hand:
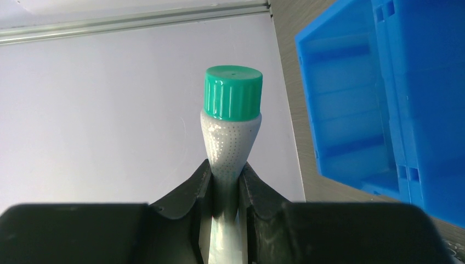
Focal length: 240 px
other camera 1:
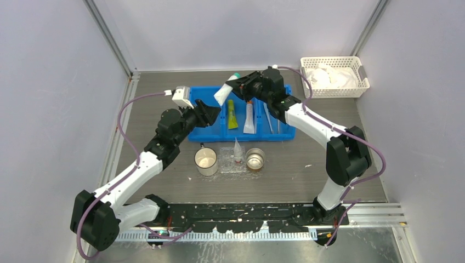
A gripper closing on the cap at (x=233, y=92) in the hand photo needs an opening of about 25 mm.
